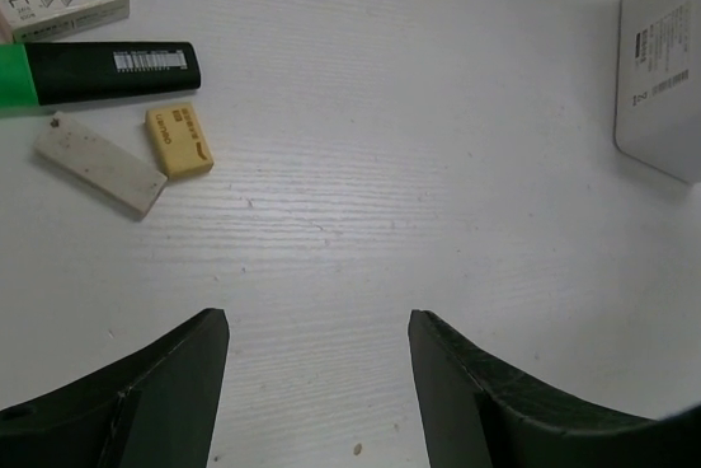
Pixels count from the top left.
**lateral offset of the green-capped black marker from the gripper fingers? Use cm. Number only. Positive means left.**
+11.5

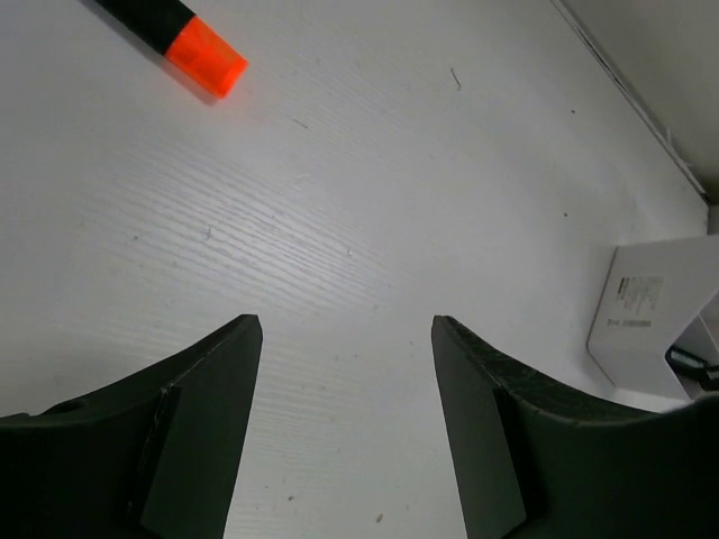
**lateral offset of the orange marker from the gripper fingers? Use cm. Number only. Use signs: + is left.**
+8.6

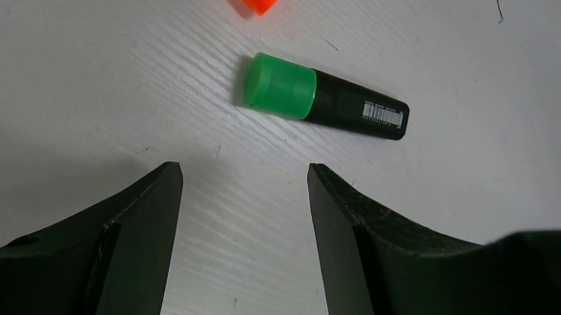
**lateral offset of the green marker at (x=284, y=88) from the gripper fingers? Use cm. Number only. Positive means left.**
-1.9

